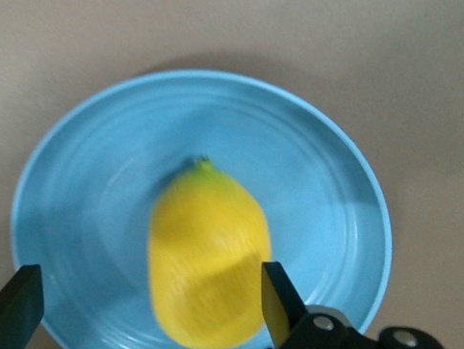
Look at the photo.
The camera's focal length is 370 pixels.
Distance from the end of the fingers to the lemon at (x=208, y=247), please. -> The fingertips are 26 mm from the lemon at (x=208, y=247).
